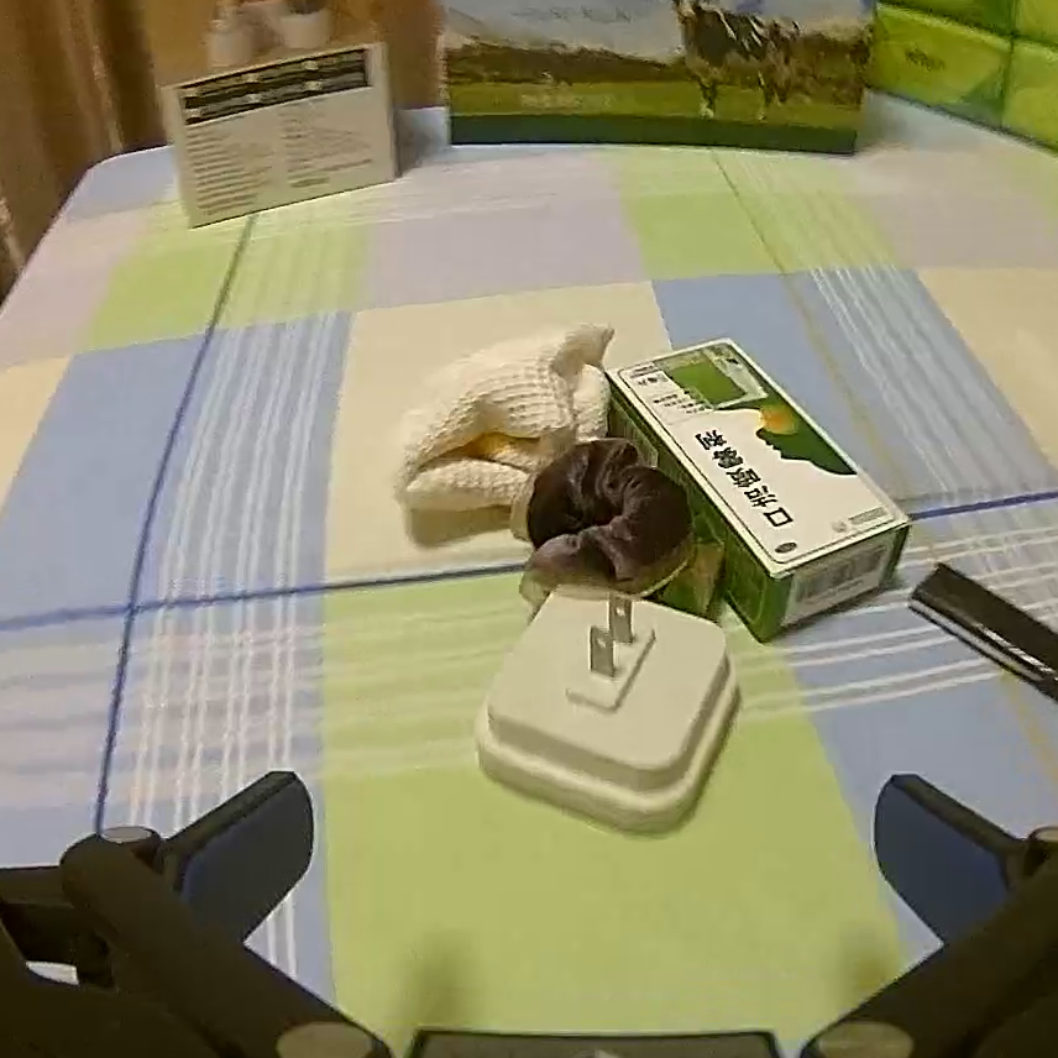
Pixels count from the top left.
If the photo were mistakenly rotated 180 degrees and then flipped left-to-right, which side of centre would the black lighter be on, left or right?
right
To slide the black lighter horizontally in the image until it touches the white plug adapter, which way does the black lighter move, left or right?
left
